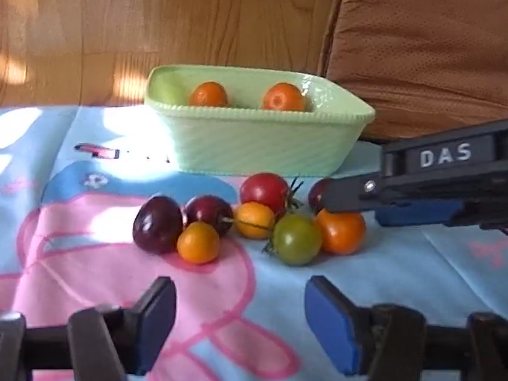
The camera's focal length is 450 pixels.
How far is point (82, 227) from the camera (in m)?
0.245
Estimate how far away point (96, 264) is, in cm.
21.9
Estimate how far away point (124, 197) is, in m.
0.282
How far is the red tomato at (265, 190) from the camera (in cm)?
27.8
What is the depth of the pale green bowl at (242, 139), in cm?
32.4
